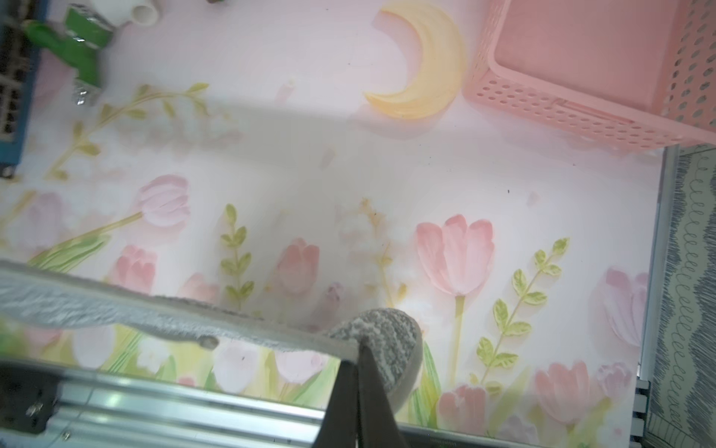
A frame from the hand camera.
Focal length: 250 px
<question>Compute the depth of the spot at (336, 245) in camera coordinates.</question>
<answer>about 33.0cm</answer>
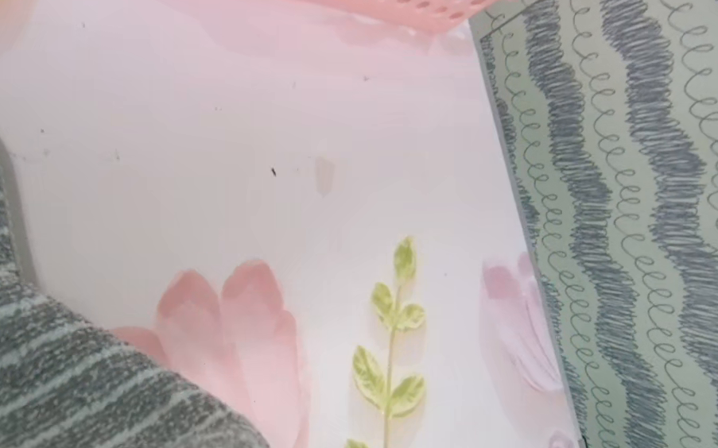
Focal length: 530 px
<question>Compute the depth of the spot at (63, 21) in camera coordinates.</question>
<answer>about 22.0cm</answer>
